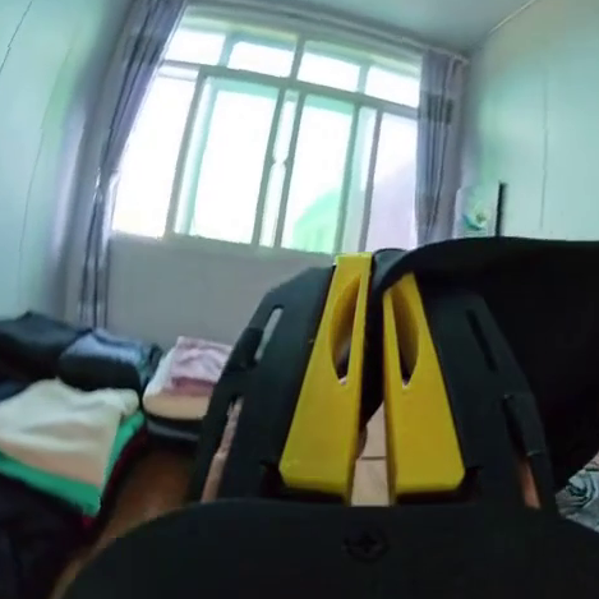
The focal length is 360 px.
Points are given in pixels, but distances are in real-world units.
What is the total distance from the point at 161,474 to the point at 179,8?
13.659 feet

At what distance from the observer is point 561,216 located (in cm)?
205.2

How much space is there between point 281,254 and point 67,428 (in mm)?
2724

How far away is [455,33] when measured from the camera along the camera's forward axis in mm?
2984

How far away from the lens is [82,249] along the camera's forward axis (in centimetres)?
328.9

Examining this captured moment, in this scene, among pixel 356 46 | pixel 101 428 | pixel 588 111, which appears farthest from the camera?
pixel 356 46

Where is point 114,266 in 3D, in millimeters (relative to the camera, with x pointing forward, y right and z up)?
(3350, -1835, 288)

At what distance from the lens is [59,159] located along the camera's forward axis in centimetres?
280.2

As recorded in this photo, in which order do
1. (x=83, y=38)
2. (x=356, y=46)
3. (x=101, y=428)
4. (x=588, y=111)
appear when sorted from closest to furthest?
(x=101, y=428) → (x=588, y=111) → (x=83, y=38) → (x=356, y=46)

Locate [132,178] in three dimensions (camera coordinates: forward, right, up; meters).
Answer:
(3.341, -1.721, 1.159)

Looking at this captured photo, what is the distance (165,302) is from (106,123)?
74.57 inches

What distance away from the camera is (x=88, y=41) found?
2.557m

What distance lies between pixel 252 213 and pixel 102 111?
192.7cm

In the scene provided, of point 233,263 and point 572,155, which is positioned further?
point 233,263

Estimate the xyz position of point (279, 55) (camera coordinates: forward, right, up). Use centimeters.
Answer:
(330.4, -31.7, 256.0)

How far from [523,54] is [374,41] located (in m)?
1.672

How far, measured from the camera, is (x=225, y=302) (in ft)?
11.337

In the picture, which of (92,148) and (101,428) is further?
(92,148)

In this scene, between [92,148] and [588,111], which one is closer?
[588,111]

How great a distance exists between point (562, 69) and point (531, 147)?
0.701m

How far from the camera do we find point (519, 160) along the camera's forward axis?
248.9cm

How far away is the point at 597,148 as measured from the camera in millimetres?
1671

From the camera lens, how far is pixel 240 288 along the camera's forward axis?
11.356 ft
